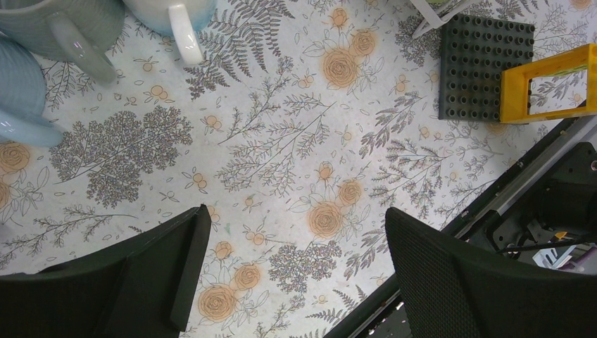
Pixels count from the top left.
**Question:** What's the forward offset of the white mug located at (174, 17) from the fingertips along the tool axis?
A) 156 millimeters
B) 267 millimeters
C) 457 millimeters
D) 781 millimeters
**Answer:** A) 156 millimeters

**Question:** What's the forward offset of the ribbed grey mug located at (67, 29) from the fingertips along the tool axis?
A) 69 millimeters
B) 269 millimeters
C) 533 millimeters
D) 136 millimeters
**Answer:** D) 136 millimeters

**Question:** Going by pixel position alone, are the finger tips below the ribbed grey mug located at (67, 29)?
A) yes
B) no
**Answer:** A) yes

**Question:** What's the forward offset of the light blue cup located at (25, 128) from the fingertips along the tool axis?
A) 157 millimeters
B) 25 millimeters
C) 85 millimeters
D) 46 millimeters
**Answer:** C) 85 millimeters

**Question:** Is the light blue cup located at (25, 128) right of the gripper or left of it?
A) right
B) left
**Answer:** B) left

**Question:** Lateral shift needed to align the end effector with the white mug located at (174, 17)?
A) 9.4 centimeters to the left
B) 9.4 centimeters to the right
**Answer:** A) 9.4 centimeters to the left

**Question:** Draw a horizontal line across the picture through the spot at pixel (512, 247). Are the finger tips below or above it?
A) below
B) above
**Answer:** B) above

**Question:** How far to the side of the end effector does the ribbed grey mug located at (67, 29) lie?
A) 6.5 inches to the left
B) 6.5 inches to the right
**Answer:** A) 6.5 inches to the left

